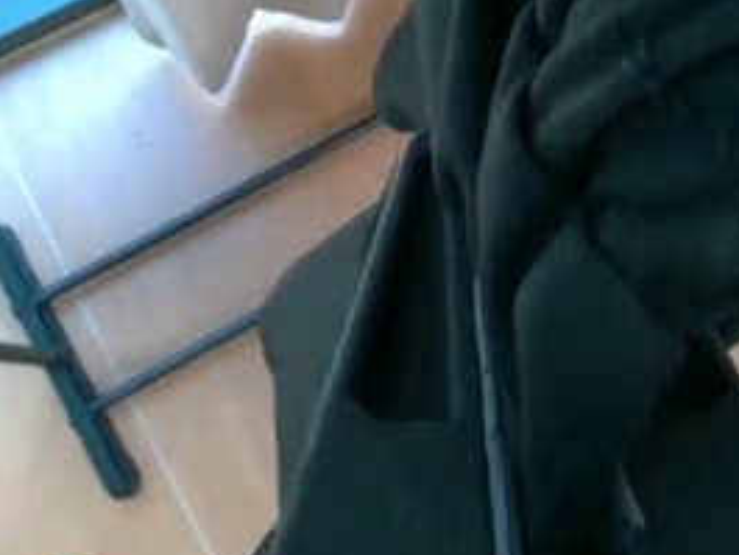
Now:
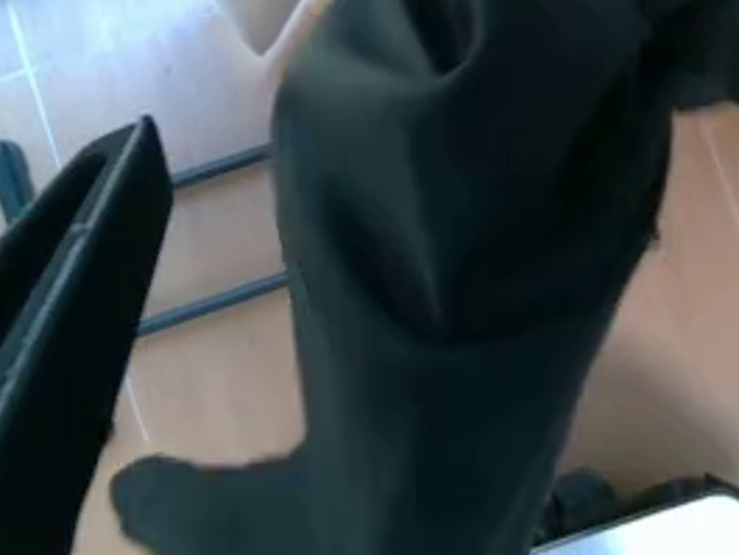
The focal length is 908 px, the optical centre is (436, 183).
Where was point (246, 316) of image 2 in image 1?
[248, 348]
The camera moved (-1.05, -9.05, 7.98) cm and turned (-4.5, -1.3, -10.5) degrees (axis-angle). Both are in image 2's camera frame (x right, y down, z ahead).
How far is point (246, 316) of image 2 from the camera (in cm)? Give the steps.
Match in image 1: (248, 348)
Lens distortion: small
Corrected for the turn = (248, 348) rotated by (4.5, 1.3, 10.5) degrees = (251, 241)
Shift in y = 241 - 316 = -75 px
Pixels from centre = 241 - 183 = 58 px
Depth = (focal length * move down - pixels from centre * move ahead) / shift = (908 * (-9.05) - 58 * 7.98) / (-75) = (-8217.4 - 462.84) / (-75) = -8680.24 / (-75) = 115.7 cm
